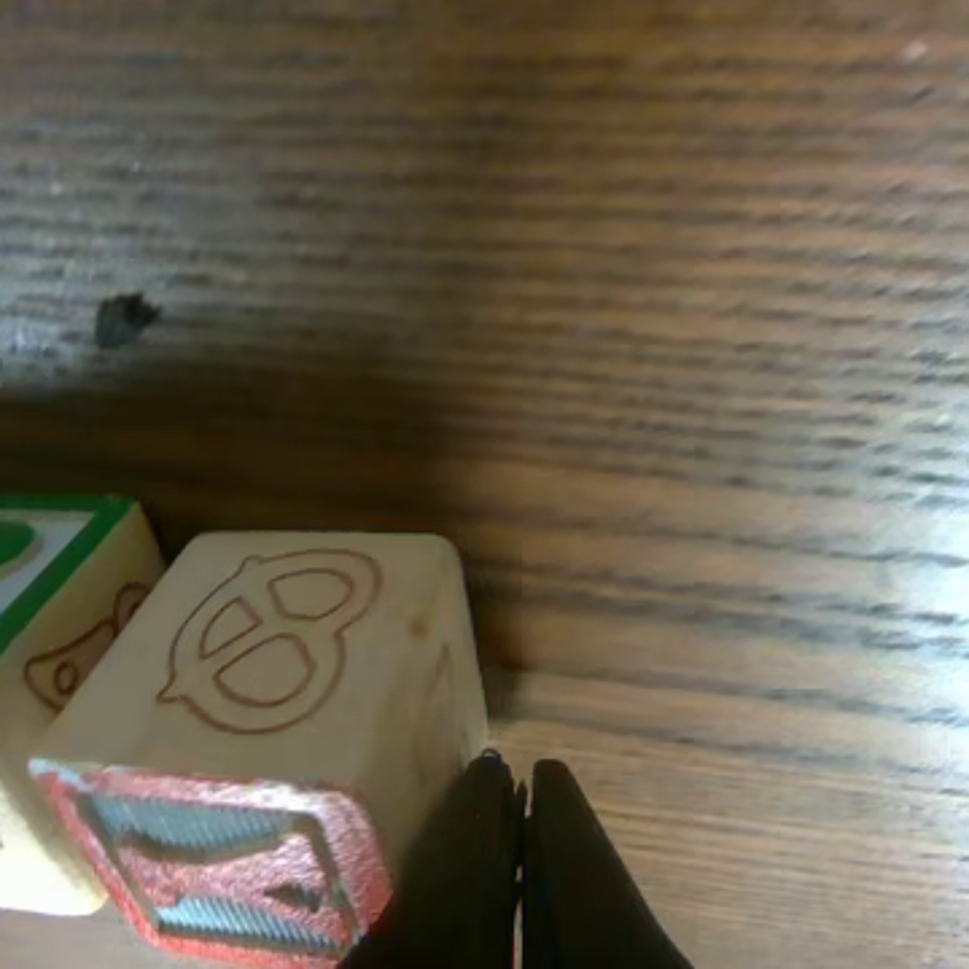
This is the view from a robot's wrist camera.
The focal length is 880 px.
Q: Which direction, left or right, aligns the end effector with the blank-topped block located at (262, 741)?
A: left
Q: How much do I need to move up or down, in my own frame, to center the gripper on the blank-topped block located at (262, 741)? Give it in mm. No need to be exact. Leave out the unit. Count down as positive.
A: -23
